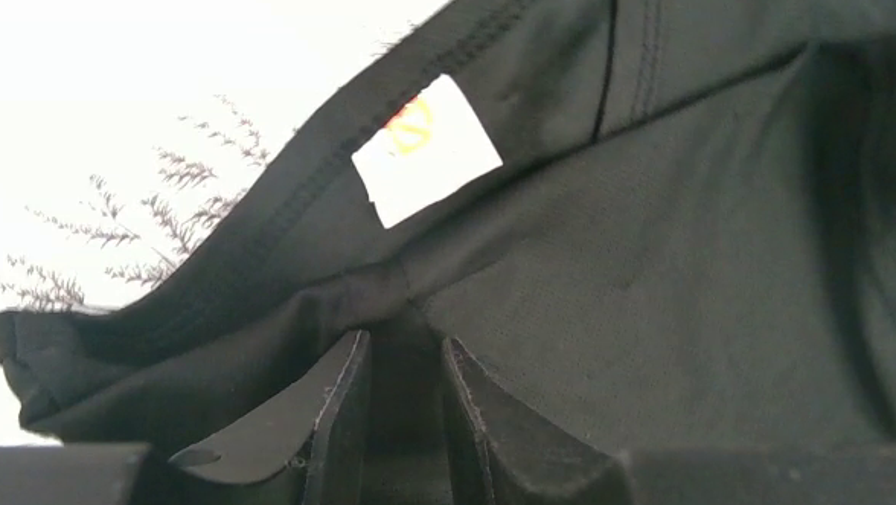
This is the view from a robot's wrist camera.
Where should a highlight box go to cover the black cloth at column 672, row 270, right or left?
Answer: right
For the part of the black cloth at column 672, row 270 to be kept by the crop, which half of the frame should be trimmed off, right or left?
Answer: left
